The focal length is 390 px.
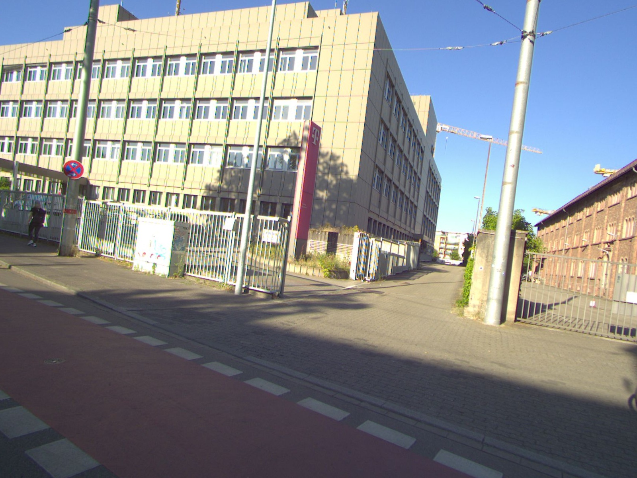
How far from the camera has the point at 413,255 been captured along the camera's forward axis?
95.8 feet

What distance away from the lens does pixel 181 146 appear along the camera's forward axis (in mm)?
45549

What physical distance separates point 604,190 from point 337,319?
1874 inches

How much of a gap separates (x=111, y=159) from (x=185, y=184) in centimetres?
1186

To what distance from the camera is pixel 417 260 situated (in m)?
31.8

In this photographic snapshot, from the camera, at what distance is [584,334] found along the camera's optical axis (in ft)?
33.2

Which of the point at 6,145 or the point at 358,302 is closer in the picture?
the point at 358,302

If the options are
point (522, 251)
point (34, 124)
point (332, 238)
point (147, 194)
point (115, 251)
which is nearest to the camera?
point (522, 251)

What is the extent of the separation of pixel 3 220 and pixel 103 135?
31992mm

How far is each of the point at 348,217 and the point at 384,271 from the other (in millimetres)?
15562

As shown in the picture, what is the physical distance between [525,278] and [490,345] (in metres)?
4.54

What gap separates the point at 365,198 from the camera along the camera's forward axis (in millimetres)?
38049

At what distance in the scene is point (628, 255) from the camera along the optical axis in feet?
111

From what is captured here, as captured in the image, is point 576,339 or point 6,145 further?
point 6,145

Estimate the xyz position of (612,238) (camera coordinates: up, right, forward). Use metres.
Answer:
(0.01, 29.56, 38.75)

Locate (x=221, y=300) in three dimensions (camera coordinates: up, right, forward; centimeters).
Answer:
(-134, -220, 896)

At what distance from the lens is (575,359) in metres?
7.19

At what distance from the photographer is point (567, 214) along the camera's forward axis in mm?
59217

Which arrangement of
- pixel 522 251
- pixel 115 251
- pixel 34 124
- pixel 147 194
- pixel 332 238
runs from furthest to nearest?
1. pixel 34 124
2. pixel 147 194
3. pixel 332 238
4. pixel 115 251
5. pixel 522 251

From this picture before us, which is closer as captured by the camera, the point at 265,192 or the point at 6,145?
the point at 265,192

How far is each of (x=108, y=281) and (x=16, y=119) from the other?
5767 cm

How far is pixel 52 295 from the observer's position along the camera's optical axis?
759 centimetres

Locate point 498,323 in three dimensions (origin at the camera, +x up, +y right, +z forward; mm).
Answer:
(-2062, 4562, 9790)
